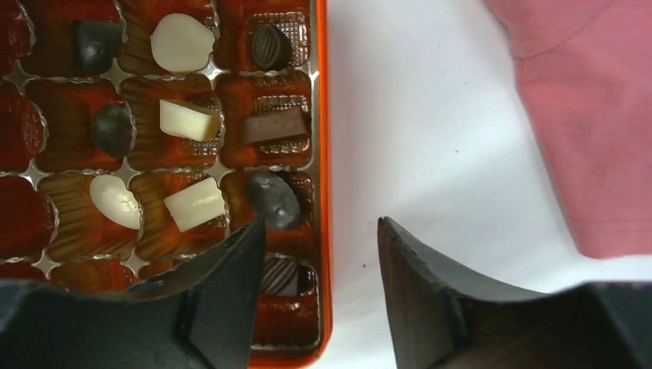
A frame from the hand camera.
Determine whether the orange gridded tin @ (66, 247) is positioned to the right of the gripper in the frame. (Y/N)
N.
